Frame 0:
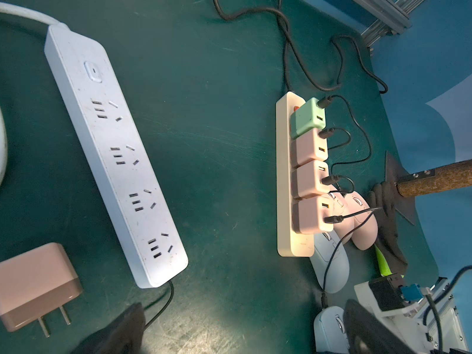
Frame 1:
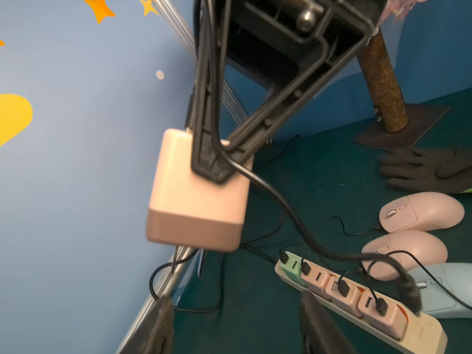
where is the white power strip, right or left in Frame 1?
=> right
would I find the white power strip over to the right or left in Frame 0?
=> left
